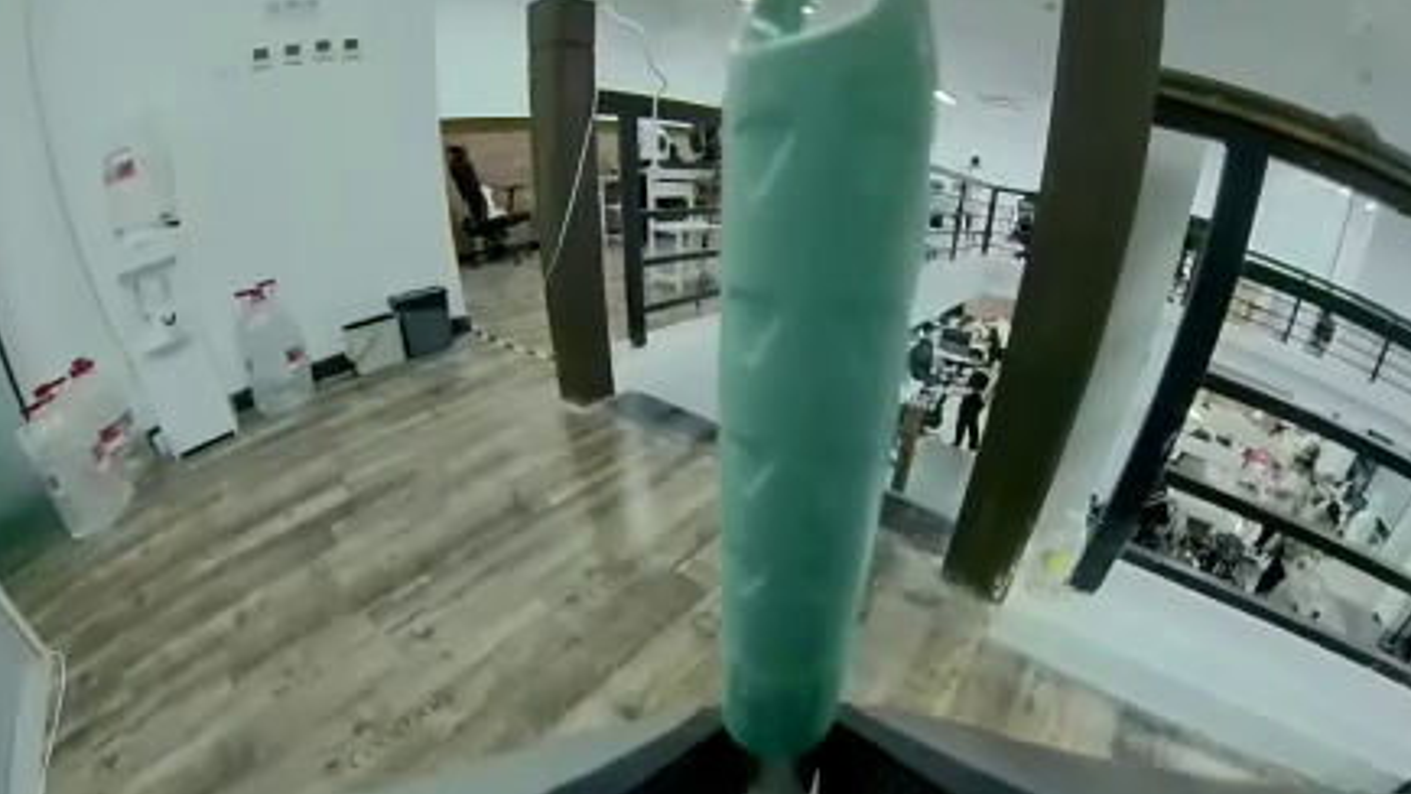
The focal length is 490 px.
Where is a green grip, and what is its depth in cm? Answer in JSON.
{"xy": [830, 115], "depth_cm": 5.5}
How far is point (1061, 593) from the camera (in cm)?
89.2
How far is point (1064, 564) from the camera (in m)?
0.832
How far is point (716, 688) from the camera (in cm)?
79.9
